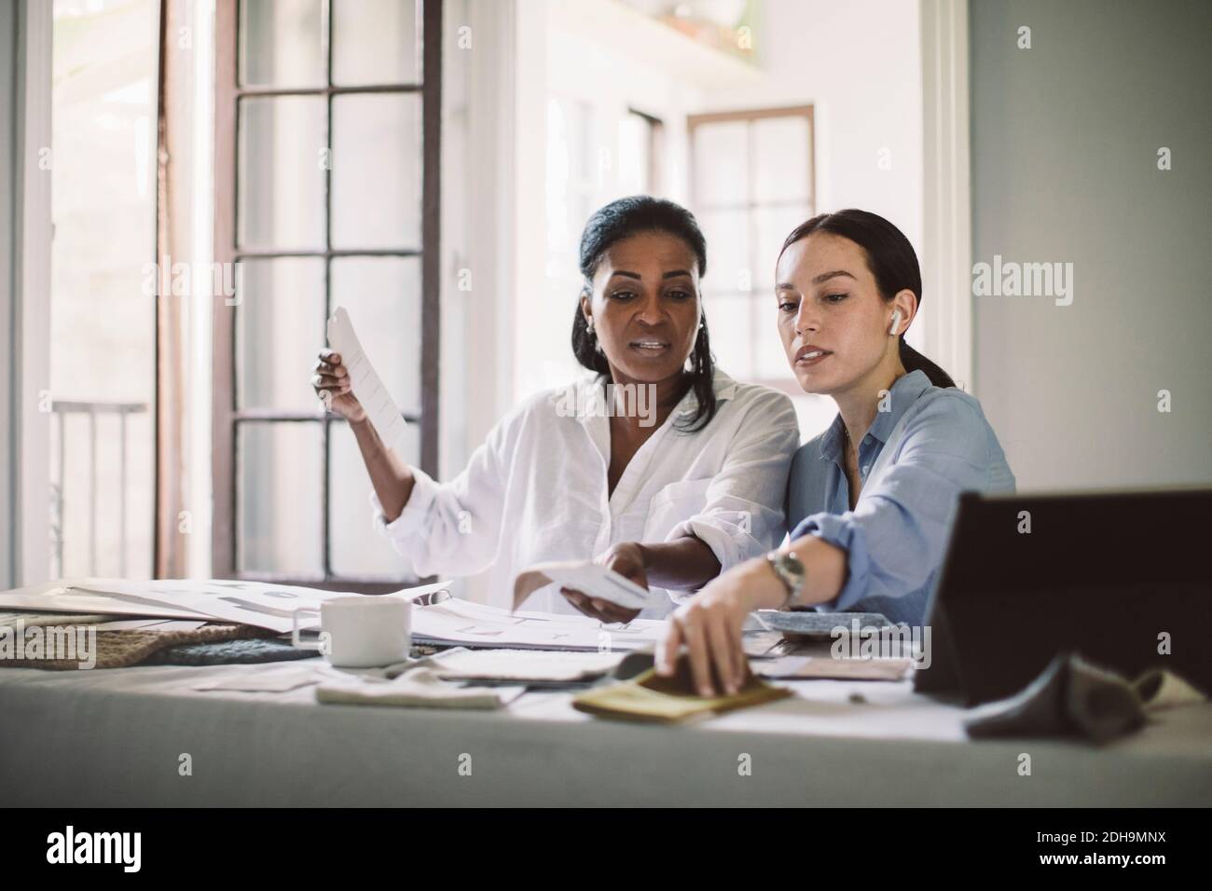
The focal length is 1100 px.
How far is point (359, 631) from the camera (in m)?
1.16
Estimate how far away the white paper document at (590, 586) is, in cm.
117.4
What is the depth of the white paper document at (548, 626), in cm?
140.9
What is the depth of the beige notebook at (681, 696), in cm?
95.6
